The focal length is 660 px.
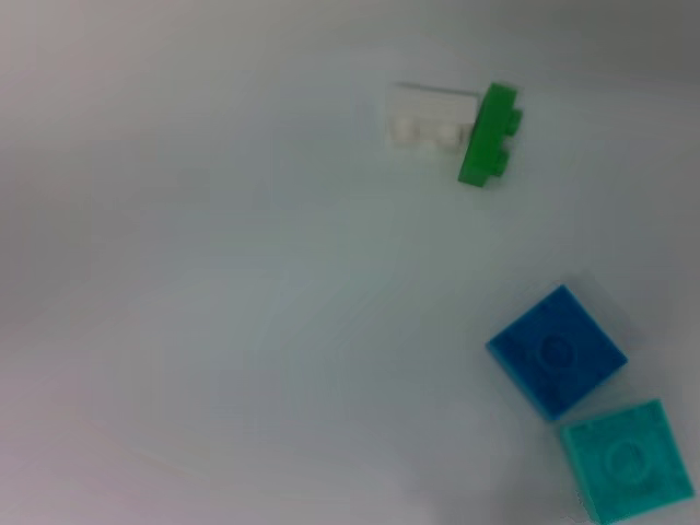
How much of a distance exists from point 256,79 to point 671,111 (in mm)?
151

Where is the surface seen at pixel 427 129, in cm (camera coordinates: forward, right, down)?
(23.4, 2.5, -4.8)

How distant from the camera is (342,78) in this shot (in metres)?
0.244

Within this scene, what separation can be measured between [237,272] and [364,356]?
0.052 meters

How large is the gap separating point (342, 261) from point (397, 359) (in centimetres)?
3.8

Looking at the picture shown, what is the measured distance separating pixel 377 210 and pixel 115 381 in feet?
0.347

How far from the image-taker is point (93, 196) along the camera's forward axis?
235mm

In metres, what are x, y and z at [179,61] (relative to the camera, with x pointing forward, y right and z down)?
(0.246, -0.065, -0.076)

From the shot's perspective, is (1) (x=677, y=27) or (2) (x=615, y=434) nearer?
(2) (x=615, y=434)

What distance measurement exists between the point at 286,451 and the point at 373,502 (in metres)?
0.032

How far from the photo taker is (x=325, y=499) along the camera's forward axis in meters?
0.213

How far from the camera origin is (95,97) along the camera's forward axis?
24.3 cm

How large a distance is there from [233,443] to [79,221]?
0.094 m

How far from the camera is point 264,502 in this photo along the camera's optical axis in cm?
21.3

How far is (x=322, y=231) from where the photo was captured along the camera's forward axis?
232 millimetres

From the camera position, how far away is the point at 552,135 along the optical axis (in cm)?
23.9

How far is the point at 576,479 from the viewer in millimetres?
213

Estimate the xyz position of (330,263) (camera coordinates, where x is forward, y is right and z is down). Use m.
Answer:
(0.230, -0.009, -0.001)

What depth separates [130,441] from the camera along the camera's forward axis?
0.713 feet

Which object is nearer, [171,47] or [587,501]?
[587,501]
